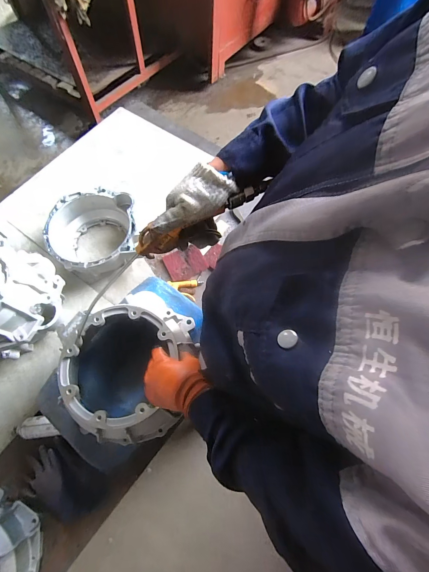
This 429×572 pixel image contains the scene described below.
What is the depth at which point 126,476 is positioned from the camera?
701mm

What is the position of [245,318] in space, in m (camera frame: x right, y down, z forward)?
(0.026, 0.030, 0.234)

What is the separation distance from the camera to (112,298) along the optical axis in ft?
3.18

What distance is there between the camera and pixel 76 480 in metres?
0.65

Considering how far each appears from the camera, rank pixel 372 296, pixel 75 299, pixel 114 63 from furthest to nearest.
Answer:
1. pixel 114 63
2. pixel 75 299
3. pixel 372 296

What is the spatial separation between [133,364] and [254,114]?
2044mm

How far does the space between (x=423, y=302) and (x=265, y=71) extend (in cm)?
261.9

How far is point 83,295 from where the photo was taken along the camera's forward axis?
0.95 meters

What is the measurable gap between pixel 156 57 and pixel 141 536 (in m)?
2.87

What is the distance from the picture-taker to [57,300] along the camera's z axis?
0.81m

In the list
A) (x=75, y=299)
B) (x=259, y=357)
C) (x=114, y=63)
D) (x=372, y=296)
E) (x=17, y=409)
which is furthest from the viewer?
(x=114, y=63)

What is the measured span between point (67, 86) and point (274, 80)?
4.982 feet

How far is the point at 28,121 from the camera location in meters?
2.11

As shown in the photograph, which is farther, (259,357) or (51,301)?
(51,301)

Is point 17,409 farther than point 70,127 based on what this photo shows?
No

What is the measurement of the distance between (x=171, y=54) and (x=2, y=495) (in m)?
2.61

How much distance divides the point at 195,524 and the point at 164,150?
5.549 ft

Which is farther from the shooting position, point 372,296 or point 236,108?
point 236,108

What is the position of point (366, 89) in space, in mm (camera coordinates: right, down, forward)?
(115, -150, 220)

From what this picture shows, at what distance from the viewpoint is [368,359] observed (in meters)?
0.14

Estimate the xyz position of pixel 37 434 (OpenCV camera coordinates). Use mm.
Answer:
(-514, 433, 698)

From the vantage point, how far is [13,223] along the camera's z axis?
1.04m

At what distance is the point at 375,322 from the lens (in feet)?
0.48
